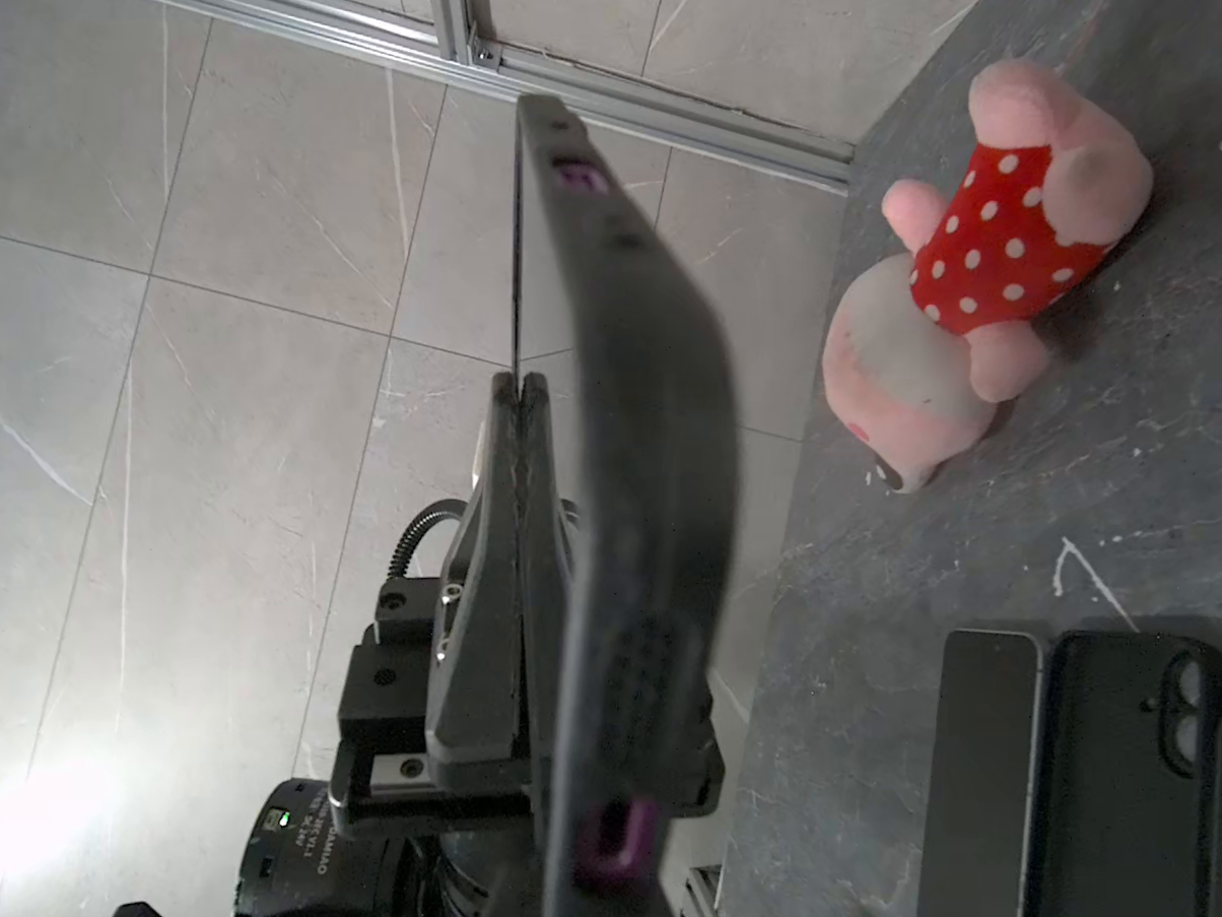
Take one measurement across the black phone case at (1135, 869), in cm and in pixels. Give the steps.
Physical span: about 6.5 cm
Opposite edges: (1028, 858), (1200, 876)
Span in the image = sqrt((1200 - 1028)^2 + (876 - 858)^2) = 173 px
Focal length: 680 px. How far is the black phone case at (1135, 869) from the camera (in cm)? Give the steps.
Distance = focal length * physical span / span in the image = 680 * 6.5 / 173 = 25.5 cm
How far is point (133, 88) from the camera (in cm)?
70.8
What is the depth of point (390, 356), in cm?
70.6
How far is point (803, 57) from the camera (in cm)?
62.4
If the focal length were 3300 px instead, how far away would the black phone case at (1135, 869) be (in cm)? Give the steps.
Distance = focal length * physical span / span in the image = 3300 * 6.5 / 173 = 124.0 cm
